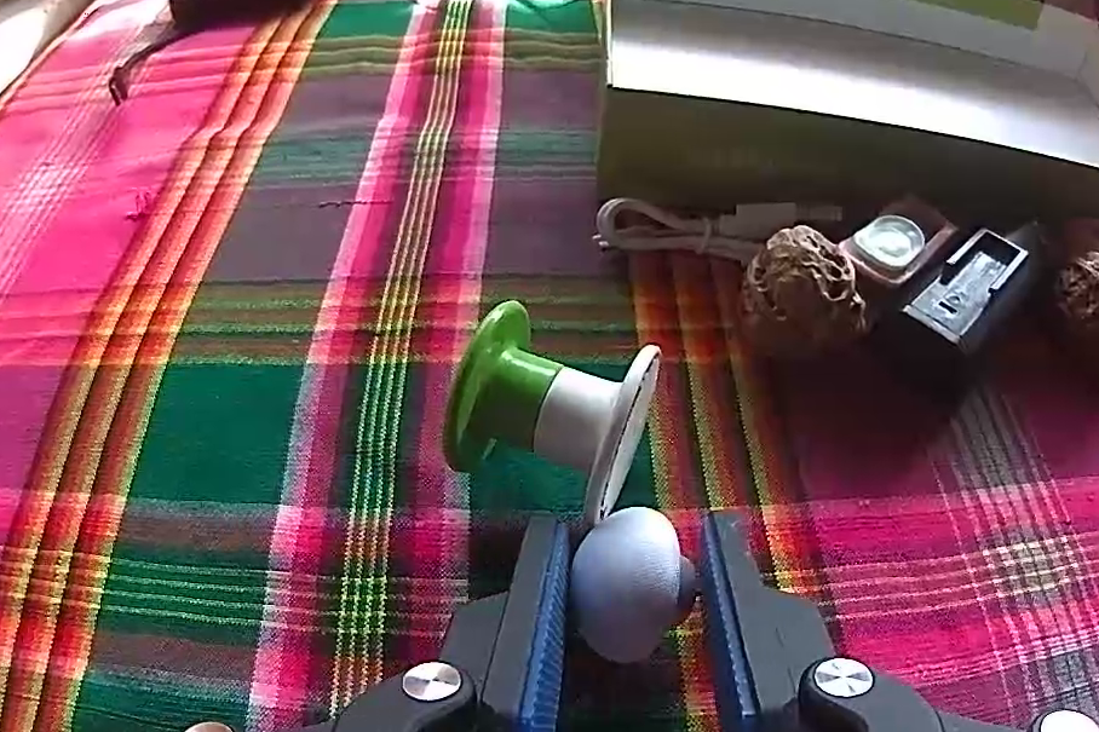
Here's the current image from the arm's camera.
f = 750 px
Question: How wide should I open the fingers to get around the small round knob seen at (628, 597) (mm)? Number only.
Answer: 19

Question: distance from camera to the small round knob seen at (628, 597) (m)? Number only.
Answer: 0.108

